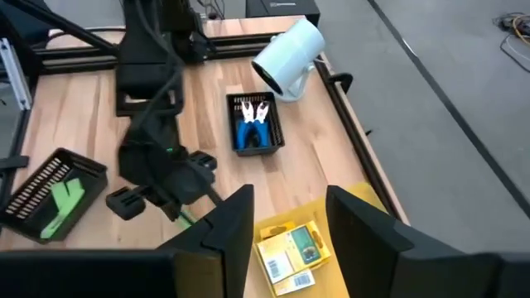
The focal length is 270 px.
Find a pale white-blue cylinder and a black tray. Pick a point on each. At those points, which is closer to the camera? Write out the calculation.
Pale white-blue cylinder: at (293, 49), depth ≈ 59.0 cm
Black tray: at (28, 211), depth ≈ 48.9 cm
Compare the depths: 48.9 < 59.0
Answer: black tray
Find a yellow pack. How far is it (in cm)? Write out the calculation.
Location: (295, 251)
Opposite edges: (264, 264), (321, 241)
Apparent size = √((321 − 264)² + (264 − 241)²) = 61 px
Real size ≈ 11.3 cm
Distance = focal length × real size / apparent size = 270 × 11.3 / 61 = 50.0 cm
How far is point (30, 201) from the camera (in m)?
0.49
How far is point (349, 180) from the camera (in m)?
0.60
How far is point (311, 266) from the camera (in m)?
0.47
